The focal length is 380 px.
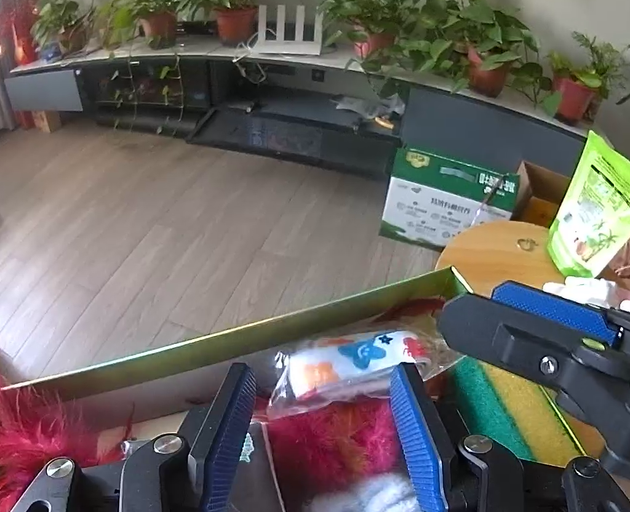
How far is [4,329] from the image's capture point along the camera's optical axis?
2.630 feet

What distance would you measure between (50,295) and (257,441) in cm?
106.7

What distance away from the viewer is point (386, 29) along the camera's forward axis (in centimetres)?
96.0

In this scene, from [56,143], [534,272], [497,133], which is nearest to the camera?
[534,272]

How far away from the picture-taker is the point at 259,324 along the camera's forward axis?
17.4 cm

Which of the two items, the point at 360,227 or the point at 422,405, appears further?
the point at 360,227

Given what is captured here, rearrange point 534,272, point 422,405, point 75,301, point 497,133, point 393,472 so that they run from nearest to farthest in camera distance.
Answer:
point 422,405 < point 393,472 < point 534,272 < point 75,301 < point 497,133

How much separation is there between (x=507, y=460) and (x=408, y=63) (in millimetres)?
1135

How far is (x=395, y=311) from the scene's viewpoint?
0.646 ft

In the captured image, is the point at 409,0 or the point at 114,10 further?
the point at 114,10

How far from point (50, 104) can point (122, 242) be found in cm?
110.7

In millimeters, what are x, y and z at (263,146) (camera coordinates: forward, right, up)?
(1197, -168, 357)

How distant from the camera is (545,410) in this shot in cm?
14.2

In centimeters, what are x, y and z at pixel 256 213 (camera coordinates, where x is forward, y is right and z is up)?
(117.7, -18.4, 13.4)

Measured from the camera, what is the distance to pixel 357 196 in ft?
4.125

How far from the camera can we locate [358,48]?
3.413 ft

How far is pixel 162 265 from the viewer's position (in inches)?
39.66

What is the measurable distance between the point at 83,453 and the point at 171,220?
43.13 inches

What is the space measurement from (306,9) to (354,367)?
1320 mm

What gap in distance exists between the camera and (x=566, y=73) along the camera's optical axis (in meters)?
0.840

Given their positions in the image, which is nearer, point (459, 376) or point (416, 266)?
point (459, 376)

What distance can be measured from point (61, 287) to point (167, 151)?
72.9 cm

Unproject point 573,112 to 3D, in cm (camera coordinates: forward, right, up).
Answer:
(89.2, 77.4, 44.4)
